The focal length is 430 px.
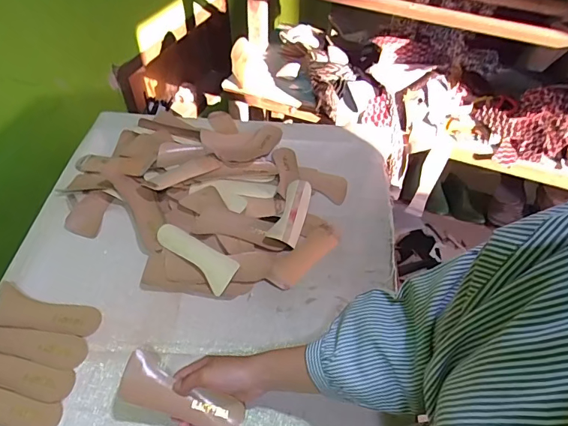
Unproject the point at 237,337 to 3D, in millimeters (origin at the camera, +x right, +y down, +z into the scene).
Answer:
(-65, 174, 600)

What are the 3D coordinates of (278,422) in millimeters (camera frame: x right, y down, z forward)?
(-6, 258, 526)

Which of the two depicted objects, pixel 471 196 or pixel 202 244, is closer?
pixel 202 244

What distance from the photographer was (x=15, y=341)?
0.578 meters

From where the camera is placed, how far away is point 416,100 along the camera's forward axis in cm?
107.5

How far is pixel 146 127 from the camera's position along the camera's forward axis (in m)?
0.827

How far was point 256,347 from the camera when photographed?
0.597 m

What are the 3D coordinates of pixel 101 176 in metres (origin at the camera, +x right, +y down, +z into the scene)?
(-0.324, -0.065, 0.766)

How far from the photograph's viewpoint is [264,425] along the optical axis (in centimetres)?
52.3

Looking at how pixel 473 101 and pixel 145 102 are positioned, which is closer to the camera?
pixel 473 101

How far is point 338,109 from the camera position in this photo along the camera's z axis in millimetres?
1090

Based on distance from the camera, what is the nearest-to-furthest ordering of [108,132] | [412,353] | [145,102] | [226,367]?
[412,353], [226,367], [108,132], [145,102]

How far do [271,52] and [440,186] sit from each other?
65.2cm

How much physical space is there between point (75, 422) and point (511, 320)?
50.3cm

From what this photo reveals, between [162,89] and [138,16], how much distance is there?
43.8cm

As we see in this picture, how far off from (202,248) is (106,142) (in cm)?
37.2

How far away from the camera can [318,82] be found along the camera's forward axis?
1148 mm

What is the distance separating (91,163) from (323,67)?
2.178ft

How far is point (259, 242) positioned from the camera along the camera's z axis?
2.257 ft

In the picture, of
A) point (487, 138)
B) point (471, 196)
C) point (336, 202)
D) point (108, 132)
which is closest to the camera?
point (336, 202)

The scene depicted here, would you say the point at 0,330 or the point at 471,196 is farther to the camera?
the point at 471,196

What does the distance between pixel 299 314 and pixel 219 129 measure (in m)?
0.407

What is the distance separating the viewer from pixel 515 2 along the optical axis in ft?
3.395
